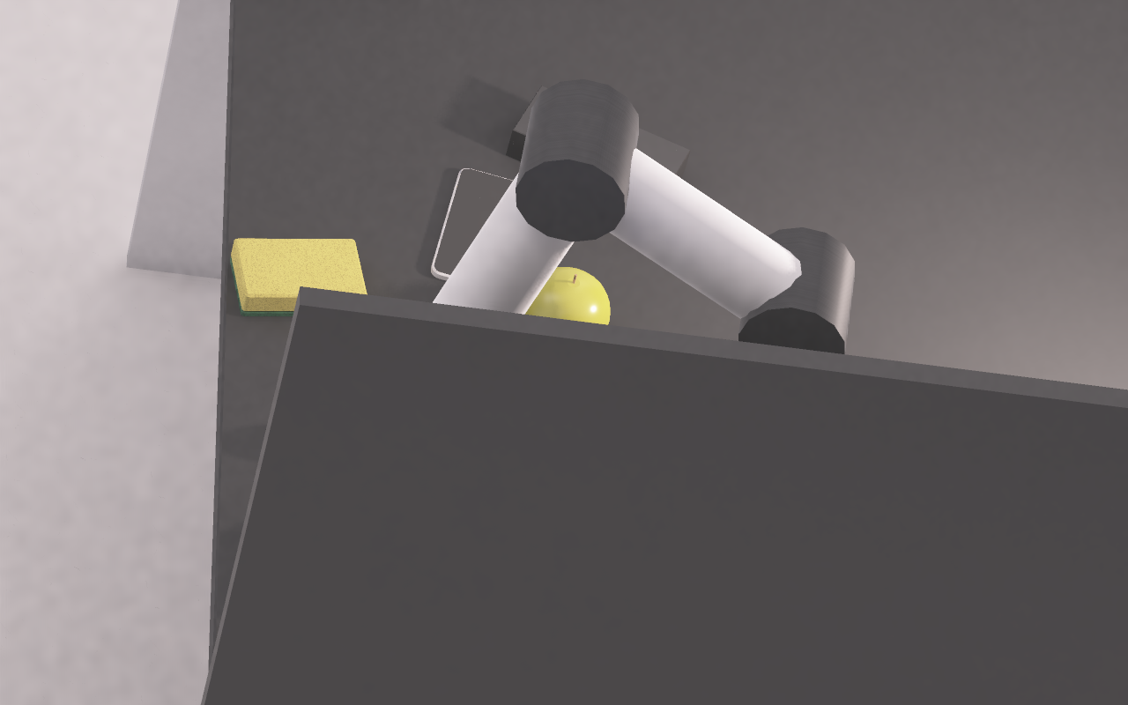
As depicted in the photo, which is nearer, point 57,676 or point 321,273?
point 321,273

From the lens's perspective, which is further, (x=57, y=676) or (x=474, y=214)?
(x=57, y=676)

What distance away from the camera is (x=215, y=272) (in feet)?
18.444

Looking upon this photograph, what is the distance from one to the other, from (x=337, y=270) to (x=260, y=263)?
71 mm

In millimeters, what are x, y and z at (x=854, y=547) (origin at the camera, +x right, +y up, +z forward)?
(235, -158, 4014)

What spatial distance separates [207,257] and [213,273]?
1.04 inches

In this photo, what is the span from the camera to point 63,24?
586.6 centimetres

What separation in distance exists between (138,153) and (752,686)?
1.803 m

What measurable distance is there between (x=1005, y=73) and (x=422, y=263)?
0.699 metres

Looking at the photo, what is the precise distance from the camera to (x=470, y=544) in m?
4.000

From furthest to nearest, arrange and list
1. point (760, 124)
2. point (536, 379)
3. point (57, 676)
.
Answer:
point (57, 676), point (760, 124), point (536, 379)

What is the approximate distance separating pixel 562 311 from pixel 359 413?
635 mm

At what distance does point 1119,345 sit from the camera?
4708 mm

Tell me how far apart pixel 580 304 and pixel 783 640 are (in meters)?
0.518

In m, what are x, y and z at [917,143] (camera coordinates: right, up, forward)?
(0.346, 0.205, 4.847)

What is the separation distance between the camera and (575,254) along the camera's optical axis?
182.81 inches

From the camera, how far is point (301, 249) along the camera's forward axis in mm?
4533

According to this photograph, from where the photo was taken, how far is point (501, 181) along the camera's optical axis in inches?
184.18

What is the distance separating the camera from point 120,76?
582.4 centimetres

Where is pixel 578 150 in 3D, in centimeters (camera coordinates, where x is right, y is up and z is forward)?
(1.1, 15.9, 390.3)

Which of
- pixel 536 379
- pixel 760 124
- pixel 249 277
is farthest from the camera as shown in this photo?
pixel 760 124

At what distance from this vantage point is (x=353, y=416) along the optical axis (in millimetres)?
3887
